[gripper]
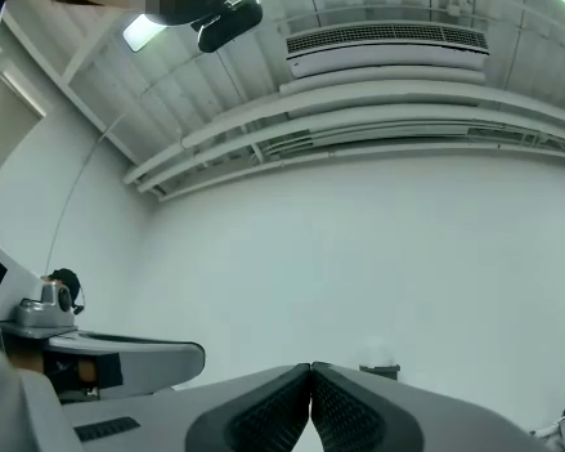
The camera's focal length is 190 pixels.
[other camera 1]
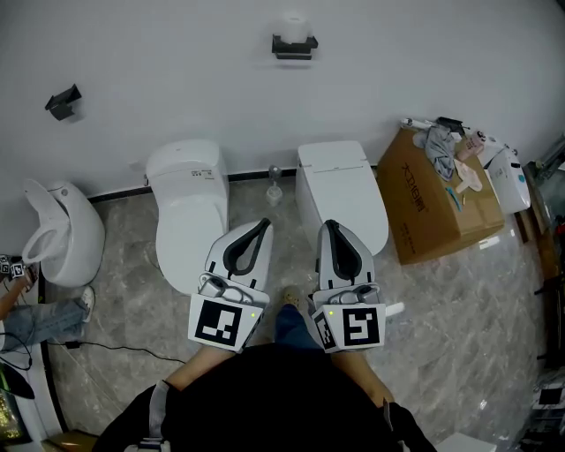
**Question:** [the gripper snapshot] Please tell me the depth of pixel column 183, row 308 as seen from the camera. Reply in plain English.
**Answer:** The depth of pixel column 183, row 308 is 124 cm.

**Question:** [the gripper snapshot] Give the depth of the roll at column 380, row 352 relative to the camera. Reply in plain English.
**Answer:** From the lens, the roll at column 380, row 352 is about 68 cm away.

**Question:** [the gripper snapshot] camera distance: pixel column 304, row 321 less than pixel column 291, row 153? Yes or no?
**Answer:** Yes

